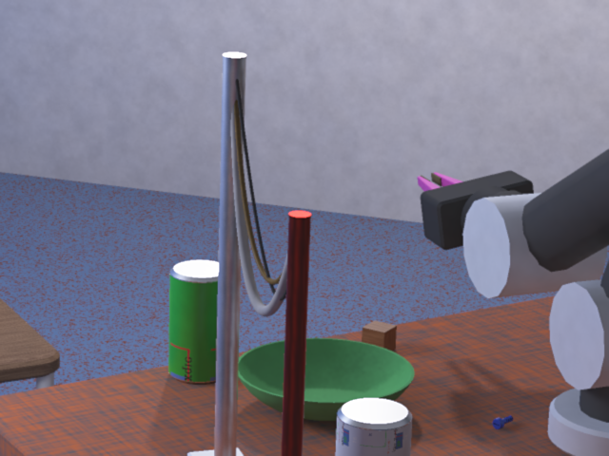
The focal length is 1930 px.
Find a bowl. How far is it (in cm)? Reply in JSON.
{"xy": [327, 374], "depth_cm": 208.7}
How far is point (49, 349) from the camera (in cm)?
302.2
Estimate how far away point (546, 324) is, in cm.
229.9
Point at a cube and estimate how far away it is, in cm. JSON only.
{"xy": [380, 334], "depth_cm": 217.2}
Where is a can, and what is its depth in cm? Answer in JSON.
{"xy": [193, 322], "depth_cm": 204.9}
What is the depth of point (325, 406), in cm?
193.3
